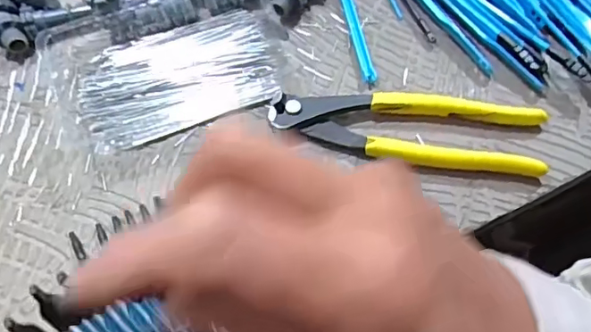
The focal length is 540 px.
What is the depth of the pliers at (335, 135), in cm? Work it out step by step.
Opposite edges: (269, 125), (543, 162)
Real span across the line of sight: about 17.0 cm
Span in the image = sqrt((543 - 269)^2 + (162 - 125)^2) = 276 px
Depth = focal length * real span / span in the image = 540 * 17.0 / 276 = 33.3 cm
